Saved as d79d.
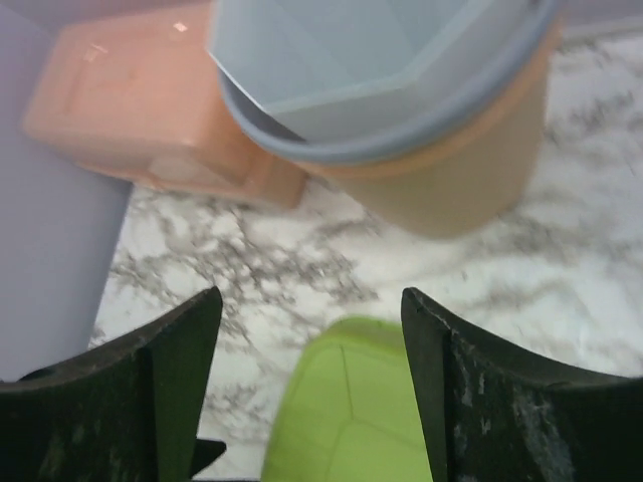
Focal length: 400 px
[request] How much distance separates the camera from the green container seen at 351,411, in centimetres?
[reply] 39.1 cm
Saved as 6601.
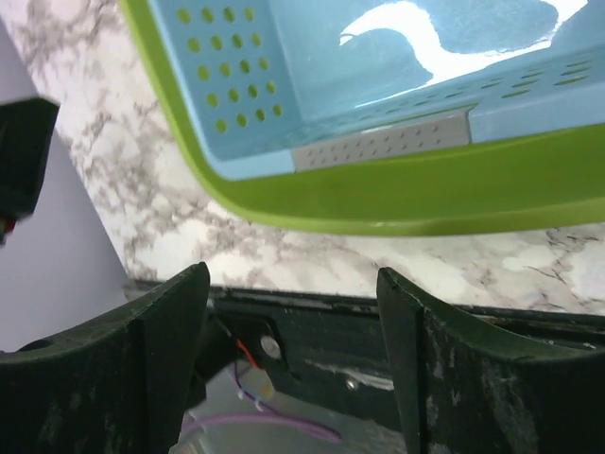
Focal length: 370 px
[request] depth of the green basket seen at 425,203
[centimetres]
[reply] 15.3 cm
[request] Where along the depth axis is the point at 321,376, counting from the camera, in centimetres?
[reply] 38.3 cm
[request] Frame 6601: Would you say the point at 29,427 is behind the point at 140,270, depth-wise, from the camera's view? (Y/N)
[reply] N
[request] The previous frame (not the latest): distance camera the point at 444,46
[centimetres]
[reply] 19.5 cm
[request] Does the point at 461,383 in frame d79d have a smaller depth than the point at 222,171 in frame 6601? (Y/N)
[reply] Y
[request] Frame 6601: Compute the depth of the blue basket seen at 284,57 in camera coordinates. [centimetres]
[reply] 24.9 cm
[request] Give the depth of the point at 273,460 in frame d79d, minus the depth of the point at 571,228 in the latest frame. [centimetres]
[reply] 22.7 cm
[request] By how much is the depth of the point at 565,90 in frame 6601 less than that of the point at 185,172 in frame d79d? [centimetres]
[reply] 38.2 cm
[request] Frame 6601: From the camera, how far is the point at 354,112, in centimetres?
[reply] 23.4 cm
